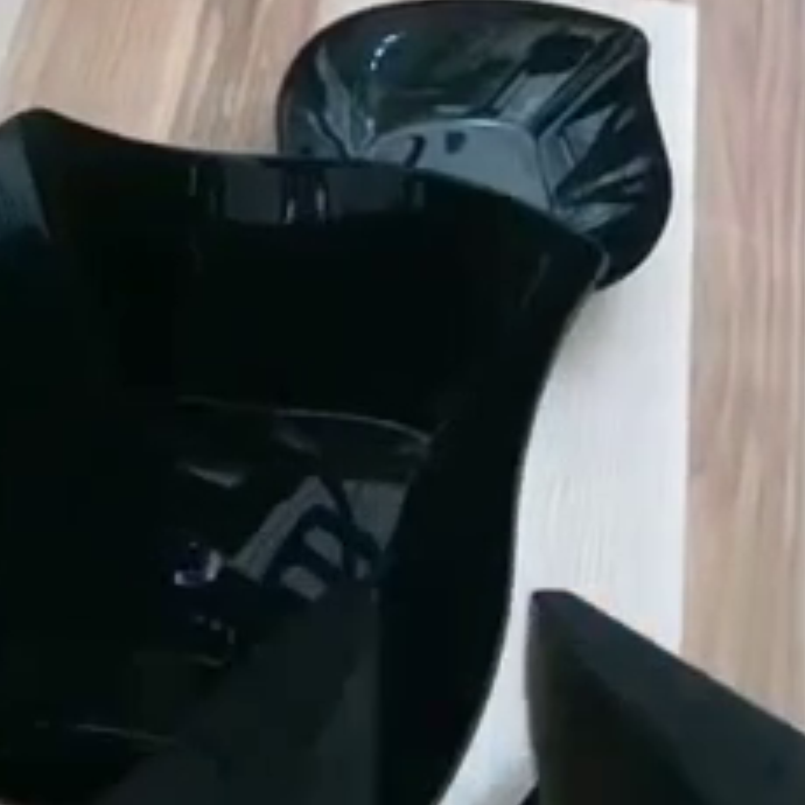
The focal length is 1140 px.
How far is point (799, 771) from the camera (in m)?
0.069
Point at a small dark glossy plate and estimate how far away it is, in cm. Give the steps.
Pixel: (488, 89)
Endpoints: (318, 32), (669, 175)
Span in pixels = √((669 - 318)² + (175 - 32)²) = 379 px
Real span ≈ 8.8 cm
Depth = focal length · real span / span in pixels = 1140 · 8.8 / 379 = 26.5 cm
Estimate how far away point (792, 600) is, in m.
0.250
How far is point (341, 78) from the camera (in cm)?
26.3
